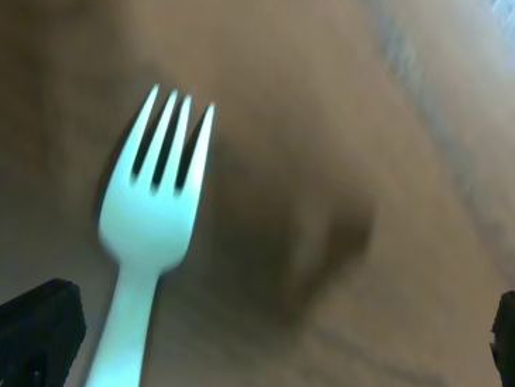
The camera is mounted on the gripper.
- Measured only along the gripper's pointing direction, how far away from the fingertips is the white fork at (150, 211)?
- 0.040 m
- In this image, is the white utensil handle less than 0.09 m from the tips of the fingers?
- no
- The white fork sideways from the fingers: how far?
- 0.038 m left
